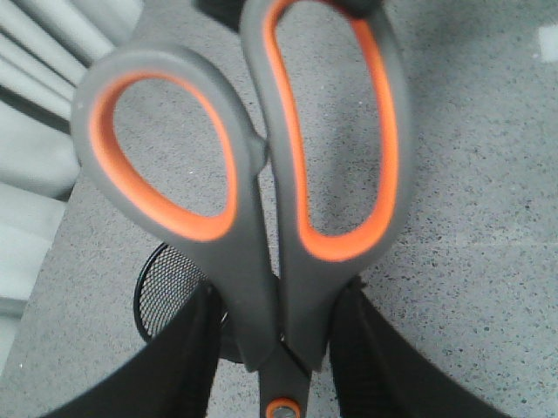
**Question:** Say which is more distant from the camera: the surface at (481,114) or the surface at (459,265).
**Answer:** The surface at (481,114).

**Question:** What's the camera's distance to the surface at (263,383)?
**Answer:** 4.8 inches.

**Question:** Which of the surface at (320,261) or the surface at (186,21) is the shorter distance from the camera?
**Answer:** The surface at (320,261).

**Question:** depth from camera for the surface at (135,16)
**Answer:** 27.3 inches.

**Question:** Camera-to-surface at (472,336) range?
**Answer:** 12.0 inches.

